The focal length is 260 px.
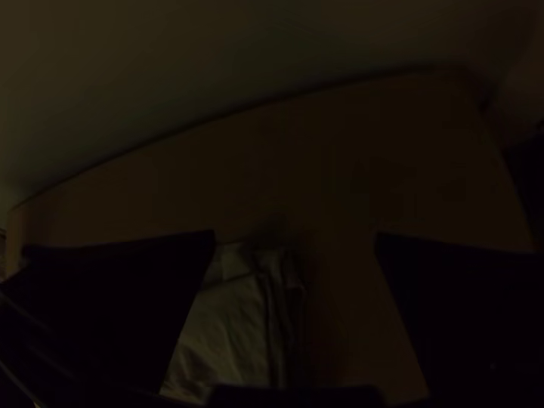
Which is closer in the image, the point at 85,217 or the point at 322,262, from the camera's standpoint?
the point at 322,262

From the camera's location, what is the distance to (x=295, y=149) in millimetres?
314

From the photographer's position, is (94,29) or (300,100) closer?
(94,29)

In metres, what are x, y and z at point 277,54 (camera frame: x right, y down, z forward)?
(0.004, -0.195, 0.301)

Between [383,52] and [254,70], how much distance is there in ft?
0.637

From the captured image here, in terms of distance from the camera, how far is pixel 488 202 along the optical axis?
0.235 metres

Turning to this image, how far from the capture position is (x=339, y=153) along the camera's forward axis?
29.8 cm

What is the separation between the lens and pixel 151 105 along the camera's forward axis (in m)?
0.341

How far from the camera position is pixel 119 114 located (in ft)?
1.123

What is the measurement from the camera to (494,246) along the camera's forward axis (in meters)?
0.221

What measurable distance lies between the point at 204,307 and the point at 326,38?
0.361 meters

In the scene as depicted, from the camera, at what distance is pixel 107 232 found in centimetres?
35.6

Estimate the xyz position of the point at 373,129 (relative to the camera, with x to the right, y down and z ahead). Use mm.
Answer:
(126, -91, 295)

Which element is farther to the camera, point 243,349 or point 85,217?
point 85,217

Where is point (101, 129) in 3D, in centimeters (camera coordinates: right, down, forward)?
(-29.5, -11.5, 36.2)

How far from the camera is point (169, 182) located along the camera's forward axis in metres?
0.347

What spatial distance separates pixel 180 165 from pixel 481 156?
1.349 ft

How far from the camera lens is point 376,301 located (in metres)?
0.246

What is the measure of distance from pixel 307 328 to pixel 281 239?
10.4 cm

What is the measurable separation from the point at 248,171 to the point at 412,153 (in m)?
0.204

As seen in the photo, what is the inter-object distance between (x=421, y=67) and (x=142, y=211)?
503 millimetres
